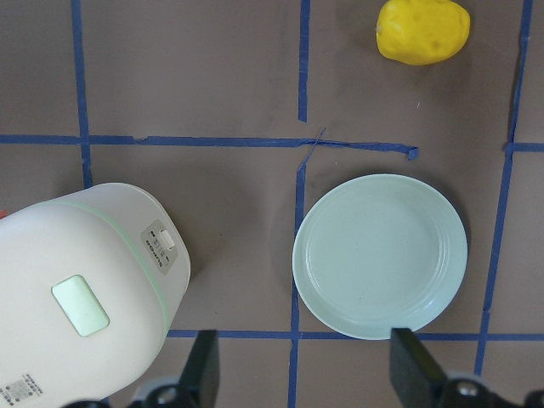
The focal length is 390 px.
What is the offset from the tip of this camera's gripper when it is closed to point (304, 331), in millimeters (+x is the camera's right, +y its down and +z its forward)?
(24, 104, 335)

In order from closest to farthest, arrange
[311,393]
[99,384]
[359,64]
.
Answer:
1. [99,384]
2. [359,64]
3. [311,393]

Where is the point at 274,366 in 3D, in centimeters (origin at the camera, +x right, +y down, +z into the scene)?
(-0.3, 21.3, 50.5)

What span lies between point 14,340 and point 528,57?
55.0 cm

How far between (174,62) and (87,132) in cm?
12.9

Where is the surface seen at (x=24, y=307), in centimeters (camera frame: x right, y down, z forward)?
(-18.8, 7.9, 29.0)

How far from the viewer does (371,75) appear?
1.402 ft

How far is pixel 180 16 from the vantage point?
420 millimetres

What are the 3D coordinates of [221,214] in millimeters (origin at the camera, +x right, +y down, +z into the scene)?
(-66, 16, 465)

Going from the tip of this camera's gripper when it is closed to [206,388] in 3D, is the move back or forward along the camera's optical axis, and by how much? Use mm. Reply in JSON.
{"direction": "back", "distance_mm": 35}

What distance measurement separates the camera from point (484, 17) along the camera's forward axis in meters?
0.411

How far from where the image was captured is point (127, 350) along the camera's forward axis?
298 mm

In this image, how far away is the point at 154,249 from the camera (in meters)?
0.338

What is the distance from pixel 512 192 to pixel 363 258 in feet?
0.607

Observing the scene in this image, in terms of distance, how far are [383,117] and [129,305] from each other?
1.048ft

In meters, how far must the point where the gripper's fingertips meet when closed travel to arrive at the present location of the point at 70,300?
0.208

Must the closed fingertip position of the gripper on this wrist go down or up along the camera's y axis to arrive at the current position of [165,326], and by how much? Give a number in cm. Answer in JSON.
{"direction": "down", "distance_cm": 3.9}

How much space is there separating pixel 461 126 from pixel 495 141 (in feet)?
0.140

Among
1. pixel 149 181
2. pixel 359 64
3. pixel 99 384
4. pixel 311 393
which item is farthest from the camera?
pixel 311 393

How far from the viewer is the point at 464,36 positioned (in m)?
0.371

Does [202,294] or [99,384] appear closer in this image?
[99,384]

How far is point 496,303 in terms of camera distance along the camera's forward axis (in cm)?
47.6

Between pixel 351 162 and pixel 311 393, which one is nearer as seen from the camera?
pixel 351 162

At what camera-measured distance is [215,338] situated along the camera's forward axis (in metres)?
0.149

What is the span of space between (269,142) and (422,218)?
0.639ft

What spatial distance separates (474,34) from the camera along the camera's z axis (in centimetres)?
41.5

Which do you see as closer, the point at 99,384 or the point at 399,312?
the point at 99,384
